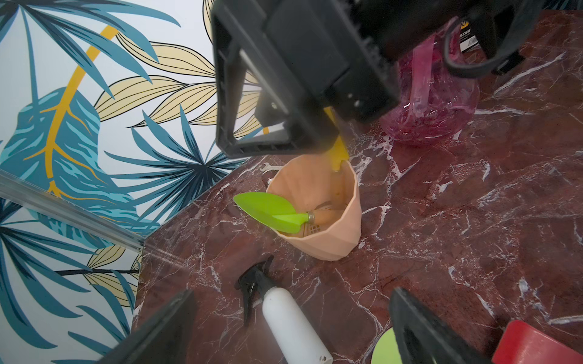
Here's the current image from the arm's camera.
> Tell me how the hand must move, in its own frame, to be at the white spray bottle near x=290, y=318. Answer in a sentence.
0.1 cm to the left, 19.3 cm down and 10.5 cm forward to get there.
> What's the left-right separation from the fingertips to the pink bottle near x=432, y=104? Tell me briefly.
23.5 cm to the right, more or less.
> At what distance from the camera does the lime-green trowel appear? Tell me briefly.
Approximately 29.2 cm.
